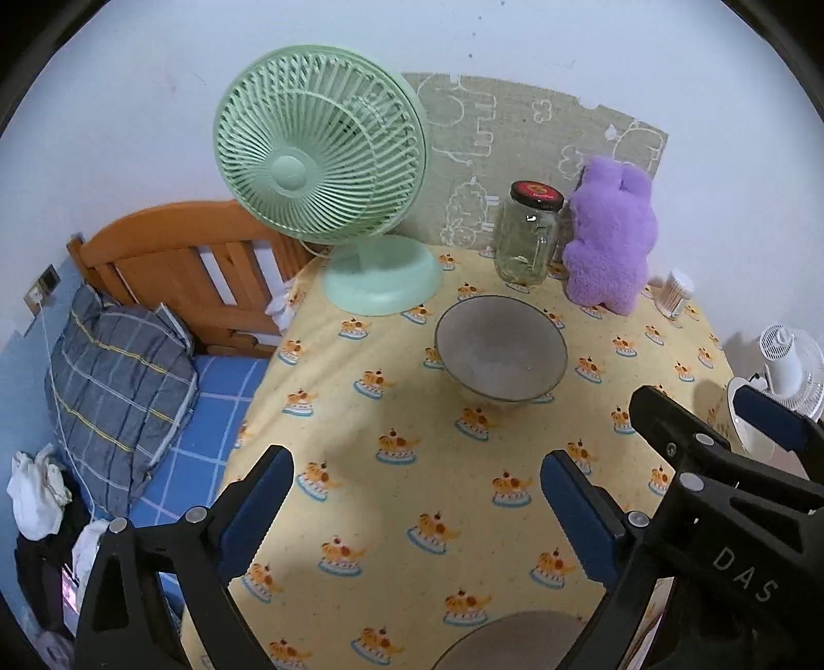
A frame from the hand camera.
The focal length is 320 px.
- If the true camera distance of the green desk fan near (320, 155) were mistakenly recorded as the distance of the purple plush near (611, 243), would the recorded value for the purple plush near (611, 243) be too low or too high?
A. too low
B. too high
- A
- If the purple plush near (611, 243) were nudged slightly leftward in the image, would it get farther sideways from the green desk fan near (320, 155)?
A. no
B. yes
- A
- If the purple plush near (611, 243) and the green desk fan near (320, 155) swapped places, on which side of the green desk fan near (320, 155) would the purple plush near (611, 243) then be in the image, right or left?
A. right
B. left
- B
